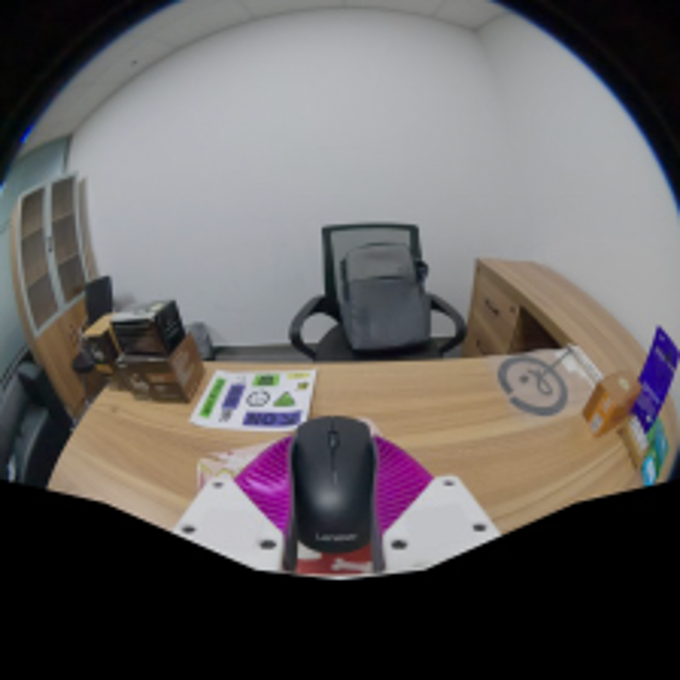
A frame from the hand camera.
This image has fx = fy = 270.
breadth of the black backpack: 32.7 cm
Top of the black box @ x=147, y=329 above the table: 17.0 cm
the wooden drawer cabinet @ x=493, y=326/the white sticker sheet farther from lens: the wooden drawer cabinet
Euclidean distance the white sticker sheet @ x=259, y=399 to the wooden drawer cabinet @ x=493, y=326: 96.4 cm
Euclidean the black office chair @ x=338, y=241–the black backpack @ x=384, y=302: 34.8 cm
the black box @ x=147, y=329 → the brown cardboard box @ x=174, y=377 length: 9.4 cm
